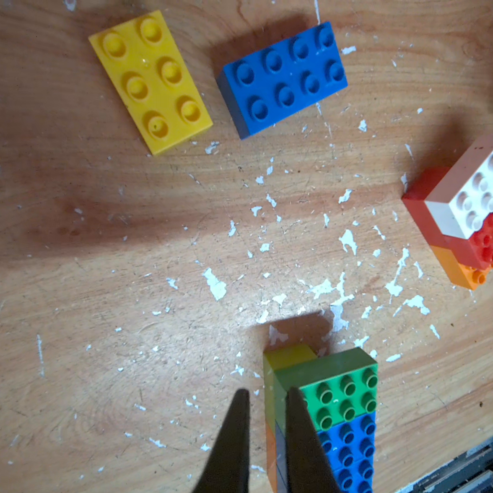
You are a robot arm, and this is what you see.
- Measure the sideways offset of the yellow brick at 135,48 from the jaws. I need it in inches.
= 2.2 left
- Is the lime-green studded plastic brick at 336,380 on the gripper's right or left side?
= right
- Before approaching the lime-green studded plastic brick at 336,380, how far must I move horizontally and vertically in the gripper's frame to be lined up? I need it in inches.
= 1.6 right, 2.1 down
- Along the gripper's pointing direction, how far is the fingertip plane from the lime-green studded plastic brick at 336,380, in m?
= 0.053
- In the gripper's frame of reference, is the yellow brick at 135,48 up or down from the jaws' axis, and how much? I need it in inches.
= 4.1 up
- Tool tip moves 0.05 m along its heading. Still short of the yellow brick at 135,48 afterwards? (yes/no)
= yes
